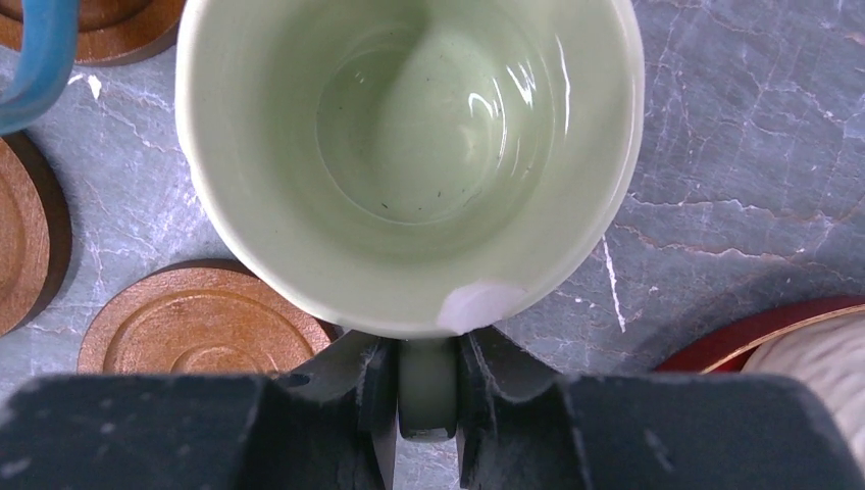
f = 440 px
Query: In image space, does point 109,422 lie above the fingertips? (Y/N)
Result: N
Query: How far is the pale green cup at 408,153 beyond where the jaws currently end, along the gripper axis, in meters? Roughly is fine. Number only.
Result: 0.04
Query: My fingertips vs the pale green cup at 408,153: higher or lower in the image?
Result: lower
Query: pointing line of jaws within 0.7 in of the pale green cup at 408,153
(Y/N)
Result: N
